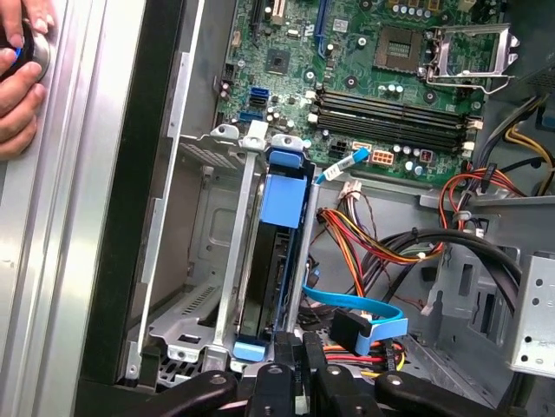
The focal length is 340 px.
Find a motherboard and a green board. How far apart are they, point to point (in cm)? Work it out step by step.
Motherboard: pixel (332, 71), depth ≈ 32.5 cm
Green board: pixel (349, 23), depth ≈ 32.4 cm
Gap across the image ≈ 4.9 cm
Depth gap = 32.5 - 32.4 = 0.1 cm
Distance = √(gap across the image² + depth gap²) = √(4.9² + 0.1²) = 4.9 cm
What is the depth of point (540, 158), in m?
0.326
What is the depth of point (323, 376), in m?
0.107
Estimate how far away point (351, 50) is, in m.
0.324
